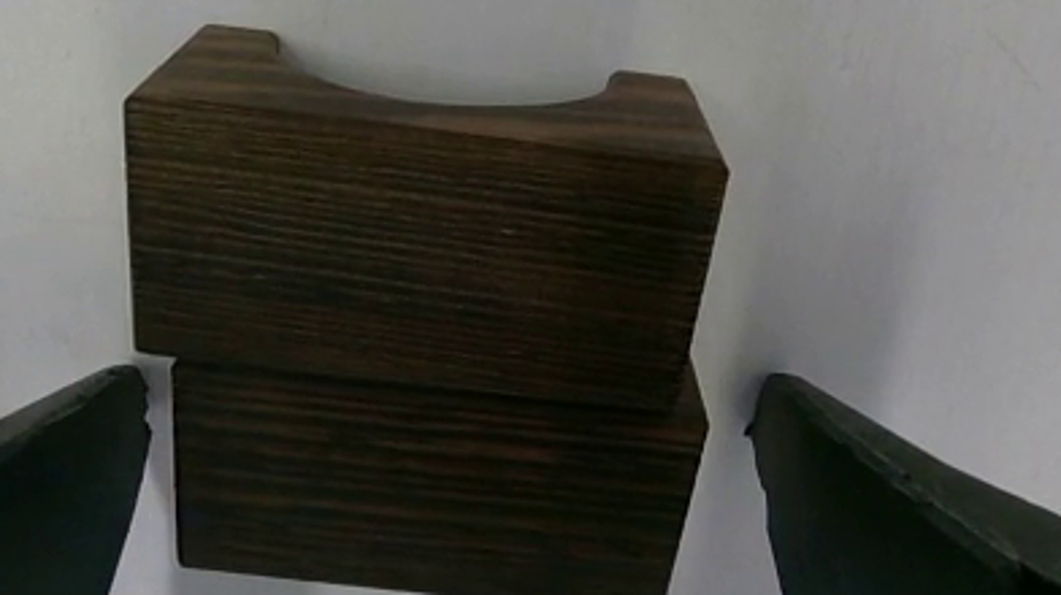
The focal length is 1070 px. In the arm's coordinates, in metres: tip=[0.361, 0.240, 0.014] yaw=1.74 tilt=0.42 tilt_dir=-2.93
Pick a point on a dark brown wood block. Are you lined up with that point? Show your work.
Dark brown wood block: at (328, 482)
Going straight down, the gripper lands at: (446, 394)
Error right in the picture ≈ -0.011 m
Error up in the picture ≈ 0.007 m, after correcting for the viewing angle (in raw pixels, the point is below the landing spot)
Picture right, in the arm's axes = (cos(yaw), sin(yaw)) = (cos(1.74), sin(1.74)) = (-0.168, 0.986)
Picture up, in the arm's axes = (-sin(yaw), cos(yaw)) = (-0.986, -0.168)
Move = error right × picture right + error up × picture up = -0.011 × (-0.168, 0.986) + 0.007 × (-0.986, -0.168) = (-0.005, -0.012) m
Target = tip + move = (0.361, 0.240) + (-0.005, -0.012) = (0.356, 0.228) m
Distance to move = √((-0.005)² + (-0.012)²) = 0.013 m
Lined up (within 0.02 m)? 0.013 < 0.02, so yes
